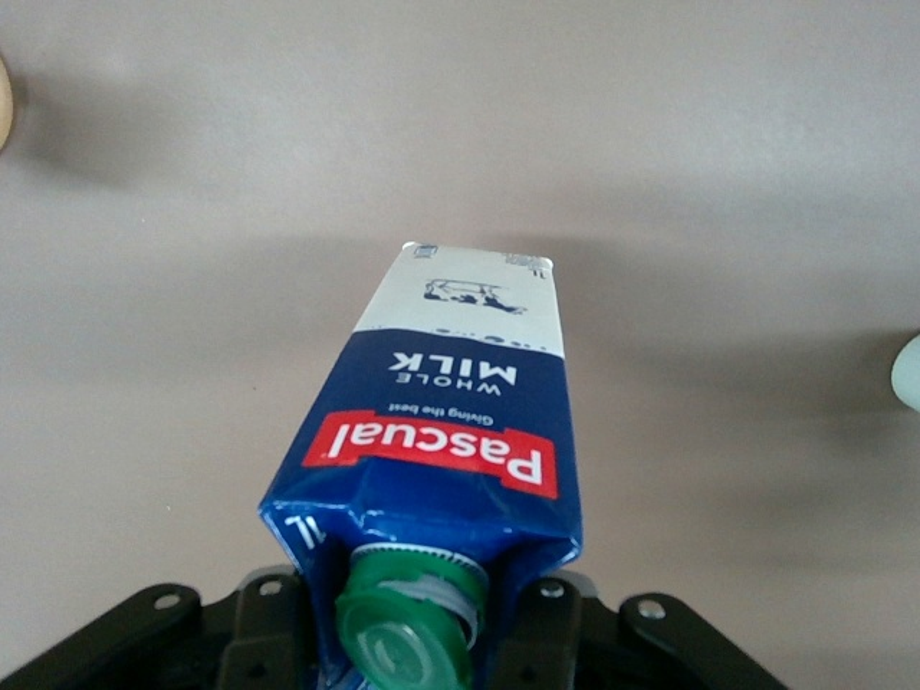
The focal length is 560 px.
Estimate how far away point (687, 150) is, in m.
0.427
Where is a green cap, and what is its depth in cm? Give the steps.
Location: (404, 603)
Endpoints: (337, 614), (480, 624)
Apparent size = √((480 - 337)² + (624 - 614)²) = 143 px
True size ≈ 2.9 cm
Distance = focal length × true size / apparent size = 560 × 2.9 / 143 = 11.4 cm
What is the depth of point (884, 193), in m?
0.437
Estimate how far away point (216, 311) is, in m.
0.468
